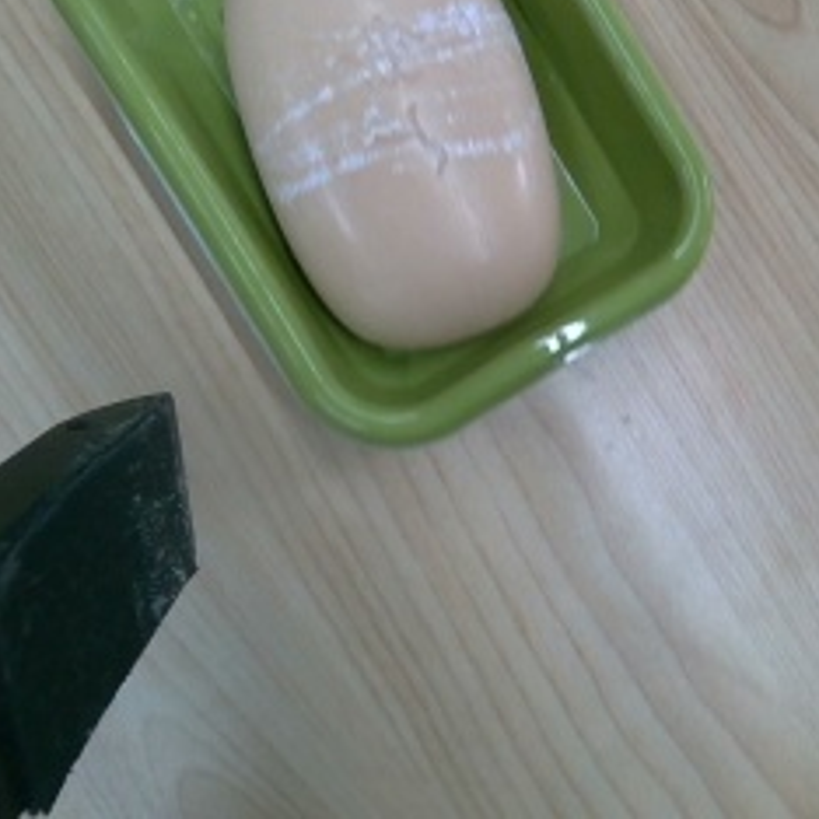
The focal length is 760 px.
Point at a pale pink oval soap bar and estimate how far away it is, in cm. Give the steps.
Location: (383, 92)
Edges: (264, 180), (539, 111)
Apparent size = √((539 − 264)² + (180 − 111)²) = 284 px
True size ≈ 5.5 cm
Distance = focal length × true size ÷ apparent size = 760 × 5.5 ÷ 284 = 14.7 cm
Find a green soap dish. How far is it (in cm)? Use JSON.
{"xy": [400, 397], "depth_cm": 15.2}
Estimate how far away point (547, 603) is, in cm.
18.5
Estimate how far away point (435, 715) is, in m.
0.18
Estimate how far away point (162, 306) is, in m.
0.17
